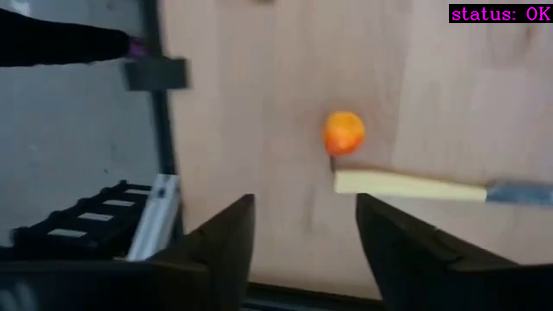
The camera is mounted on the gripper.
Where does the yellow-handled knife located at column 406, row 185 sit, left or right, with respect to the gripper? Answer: Right
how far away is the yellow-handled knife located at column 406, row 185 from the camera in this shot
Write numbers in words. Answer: Twenty-one centimetres
